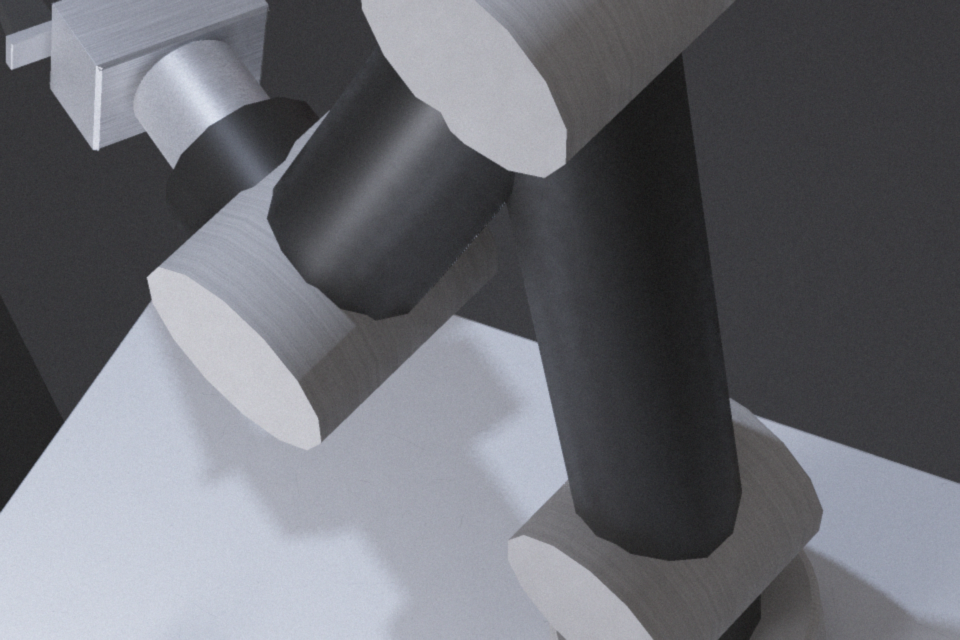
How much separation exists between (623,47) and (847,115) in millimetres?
1748

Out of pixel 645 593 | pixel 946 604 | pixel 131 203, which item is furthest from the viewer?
pixel 131 203

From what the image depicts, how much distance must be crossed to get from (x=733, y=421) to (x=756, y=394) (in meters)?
1.223

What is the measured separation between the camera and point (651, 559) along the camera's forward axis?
1.377 meters

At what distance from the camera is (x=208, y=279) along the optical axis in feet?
4.073

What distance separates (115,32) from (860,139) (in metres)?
1.530

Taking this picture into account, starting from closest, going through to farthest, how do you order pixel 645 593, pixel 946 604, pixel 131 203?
pixel 645 593
pixel 946 604
pixel 131 203

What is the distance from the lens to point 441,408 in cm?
162.9

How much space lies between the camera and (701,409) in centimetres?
130.0

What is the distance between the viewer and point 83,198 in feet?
9.540

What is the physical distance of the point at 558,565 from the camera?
139.5 cm

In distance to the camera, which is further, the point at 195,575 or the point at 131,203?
the point at 131,203

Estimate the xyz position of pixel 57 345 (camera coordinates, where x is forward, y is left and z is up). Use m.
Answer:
(2.802, 0.391, -0.024)

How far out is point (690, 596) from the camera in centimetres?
138.2

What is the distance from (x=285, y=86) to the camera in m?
2.948

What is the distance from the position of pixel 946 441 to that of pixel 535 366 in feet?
3.265

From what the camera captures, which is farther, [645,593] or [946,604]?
[946,604]

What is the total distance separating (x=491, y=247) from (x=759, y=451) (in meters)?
0.192

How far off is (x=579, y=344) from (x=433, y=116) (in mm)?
149

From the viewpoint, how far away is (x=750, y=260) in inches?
106.82

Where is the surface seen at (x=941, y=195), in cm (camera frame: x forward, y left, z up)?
(271.8, -41.4, 11.2)

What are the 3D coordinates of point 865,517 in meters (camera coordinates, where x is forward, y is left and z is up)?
(1.538, -0.196, -0.100)

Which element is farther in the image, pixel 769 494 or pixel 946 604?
pixel 946 604
